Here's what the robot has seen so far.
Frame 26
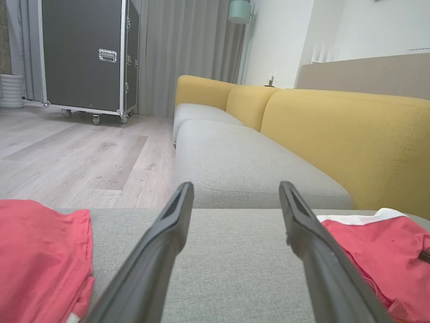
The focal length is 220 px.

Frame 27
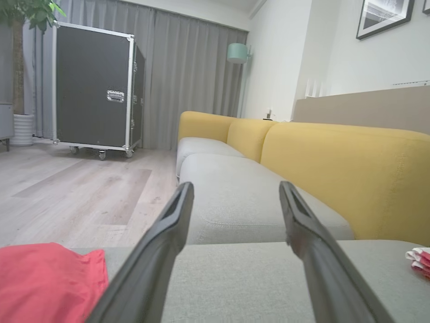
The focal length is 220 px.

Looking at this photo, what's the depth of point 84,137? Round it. 8 ft
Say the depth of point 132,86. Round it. 8 ft
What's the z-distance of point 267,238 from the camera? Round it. 2 ft
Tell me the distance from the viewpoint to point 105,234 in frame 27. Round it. 4 ft
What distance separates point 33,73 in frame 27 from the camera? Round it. 10 ft
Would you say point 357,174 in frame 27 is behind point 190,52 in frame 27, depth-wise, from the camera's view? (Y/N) N
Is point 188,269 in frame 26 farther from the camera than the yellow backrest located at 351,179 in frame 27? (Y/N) N
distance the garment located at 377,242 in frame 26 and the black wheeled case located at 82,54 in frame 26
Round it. 9 ft
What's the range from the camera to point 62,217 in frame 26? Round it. 1 ft
